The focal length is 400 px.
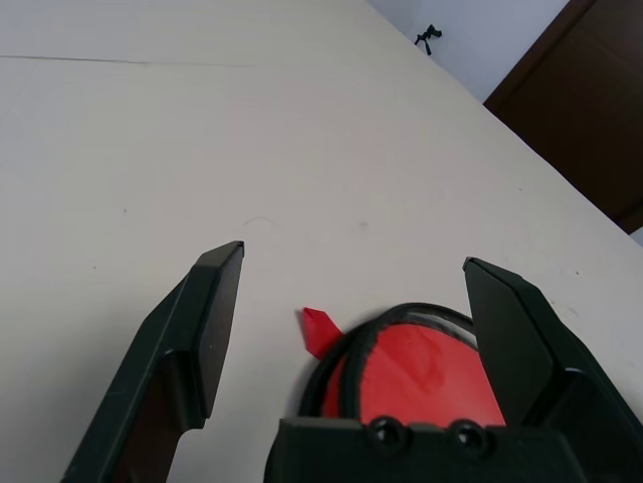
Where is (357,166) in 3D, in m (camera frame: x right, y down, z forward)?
(0.034, -0.072, 0.371)

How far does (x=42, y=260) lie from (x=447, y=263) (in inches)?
11.35

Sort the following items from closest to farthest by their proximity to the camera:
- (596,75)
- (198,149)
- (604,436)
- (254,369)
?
(604,436), (254,369), (198,149), (596,75)

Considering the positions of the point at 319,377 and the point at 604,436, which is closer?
the point at 604,436

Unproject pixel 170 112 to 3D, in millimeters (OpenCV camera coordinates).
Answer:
(-115, -100, 301)

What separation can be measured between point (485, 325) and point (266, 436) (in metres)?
0.127

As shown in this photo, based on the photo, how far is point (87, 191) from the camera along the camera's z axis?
0.226 m

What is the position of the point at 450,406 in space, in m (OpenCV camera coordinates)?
(0.078, 0.098, 0.239)

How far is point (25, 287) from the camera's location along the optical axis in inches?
7.16

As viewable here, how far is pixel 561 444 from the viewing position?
5.9 centimetres

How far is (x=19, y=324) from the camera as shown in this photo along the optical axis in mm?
172

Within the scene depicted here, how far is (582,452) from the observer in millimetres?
77

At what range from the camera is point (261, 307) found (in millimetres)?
233

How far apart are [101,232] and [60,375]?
0.078m

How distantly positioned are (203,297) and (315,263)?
186mm

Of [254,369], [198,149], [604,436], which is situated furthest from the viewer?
[198,149]

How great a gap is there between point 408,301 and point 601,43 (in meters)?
1.324

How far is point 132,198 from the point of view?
0.773ft

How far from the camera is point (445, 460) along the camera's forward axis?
5.7 centimetres

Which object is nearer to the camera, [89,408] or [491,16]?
[89,408]

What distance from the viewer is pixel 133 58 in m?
0.321

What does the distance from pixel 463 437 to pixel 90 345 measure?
17.3cm

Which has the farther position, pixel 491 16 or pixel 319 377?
pixel 491 16
